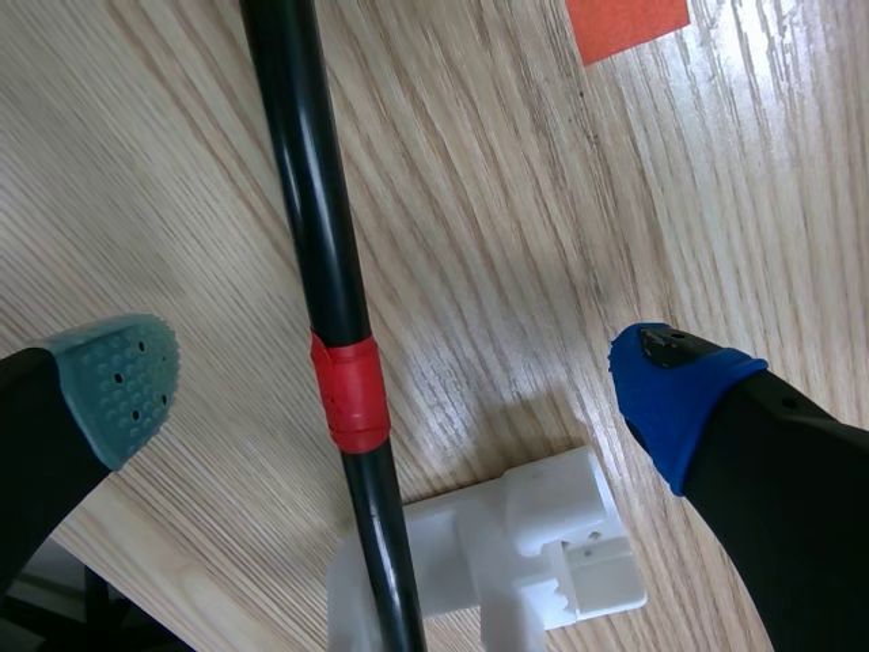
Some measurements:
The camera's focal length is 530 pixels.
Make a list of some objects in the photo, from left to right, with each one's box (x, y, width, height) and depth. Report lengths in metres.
black rod: [242, 0, 183, 652]; 0.087 m
white plastic bracket: [327, 447, 319, 205]; 0.146 m

